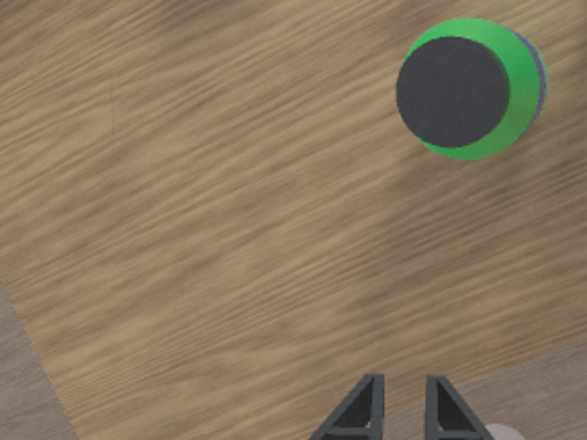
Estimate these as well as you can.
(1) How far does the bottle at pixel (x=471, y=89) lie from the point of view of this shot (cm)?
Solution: The depth is 23.0 cm.
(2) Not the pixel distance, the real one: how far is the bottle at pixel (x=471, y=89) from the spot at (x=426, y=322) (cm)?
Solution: Straight line: 13.9 cm.
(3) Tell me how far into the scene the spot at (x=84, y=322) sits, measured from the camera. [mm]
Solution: Estimated at 399 mm.
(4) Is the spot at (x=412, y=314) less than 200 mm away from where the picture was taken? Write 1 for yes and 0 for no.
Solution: 0
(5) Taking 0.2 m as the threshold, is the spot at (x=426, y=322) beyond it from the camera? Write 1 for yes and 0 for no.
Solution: 1
